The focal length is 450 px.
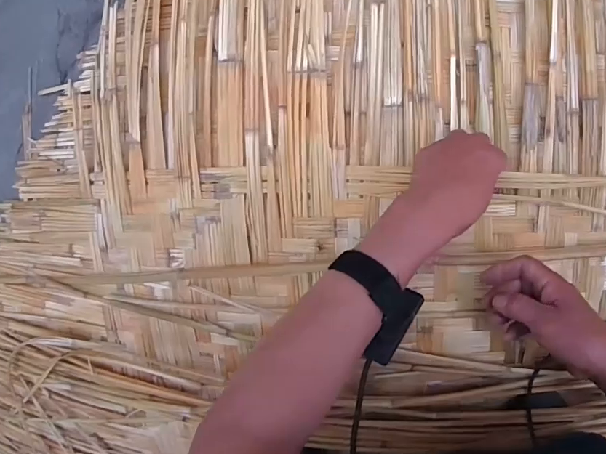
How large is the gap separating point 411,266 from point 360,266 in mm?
41

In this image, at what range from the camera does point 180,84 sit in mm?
480

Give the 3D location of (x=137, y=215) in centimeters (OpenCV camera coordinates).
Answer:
(-21.0, -1.0, 53.7)

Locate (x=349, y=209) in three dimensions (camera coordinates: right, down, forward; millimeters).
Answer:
(51, -19, 483)

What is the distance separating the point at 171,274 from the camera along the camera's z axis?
0.534 meters

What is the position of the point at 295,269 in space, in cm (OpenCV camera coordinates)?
(-0.9, 4.8, 51.1)

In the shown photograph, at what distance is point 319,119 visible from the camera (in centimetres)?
46.4

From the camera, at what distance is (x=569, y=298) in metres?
0.327

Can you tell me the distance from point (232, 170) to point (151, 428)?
42.6cm

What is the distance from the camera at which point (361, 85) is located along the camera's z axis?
17.97 inches

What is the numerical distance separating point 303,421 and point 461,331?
0.933ft

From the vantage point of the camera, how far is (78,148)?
0.522 metres

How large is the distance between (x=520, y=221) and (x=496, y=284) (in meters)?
0.095

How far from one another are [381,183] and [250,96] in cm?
17.2

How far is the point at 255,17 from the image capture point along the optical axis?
45.0cm

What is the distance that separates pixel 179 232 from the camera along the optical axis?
1.744 ft

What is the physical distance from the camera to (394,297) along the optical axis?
1.106 ft
